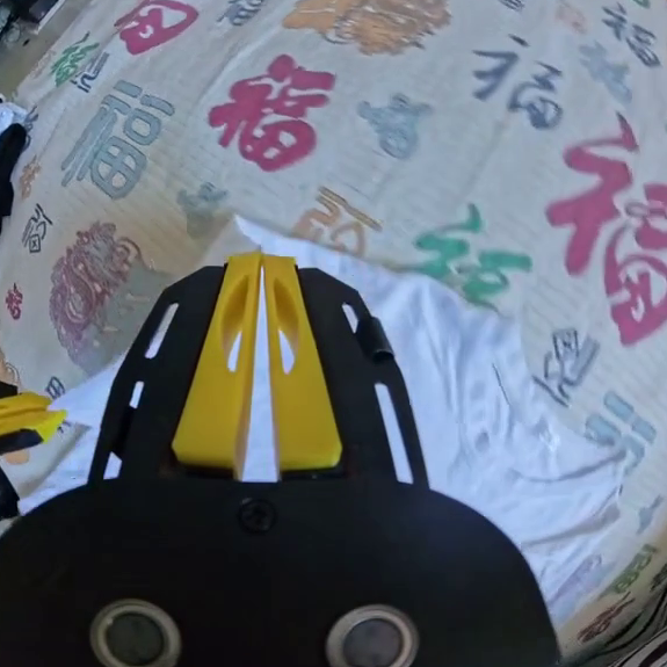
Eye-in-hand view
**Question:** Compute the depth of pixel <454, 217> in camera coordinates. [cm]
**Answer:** About 25.0 cm.

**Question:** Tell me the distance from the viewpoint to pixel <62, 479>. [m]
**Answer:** It's roughly 0.317 m from the lens.

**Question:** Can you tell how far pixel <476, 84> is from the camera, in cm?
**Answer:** Looks like 23.5 cm.

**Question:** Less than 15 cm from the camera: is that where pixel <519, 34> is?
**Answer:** no

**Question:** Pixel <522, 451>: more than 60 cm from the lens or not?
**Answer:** no

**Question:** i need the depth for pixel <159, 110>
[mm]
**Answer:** Close to 261 mm.

